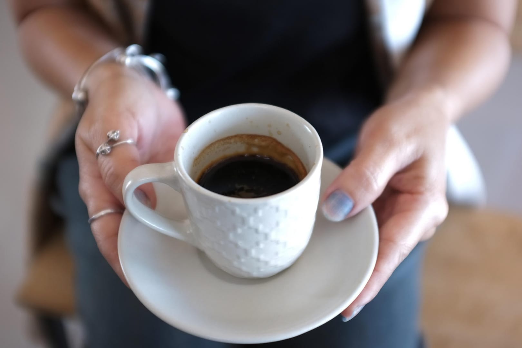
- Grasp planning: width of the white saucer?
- 0.122 meters
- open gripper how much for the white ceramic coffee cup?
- 0.083 meters
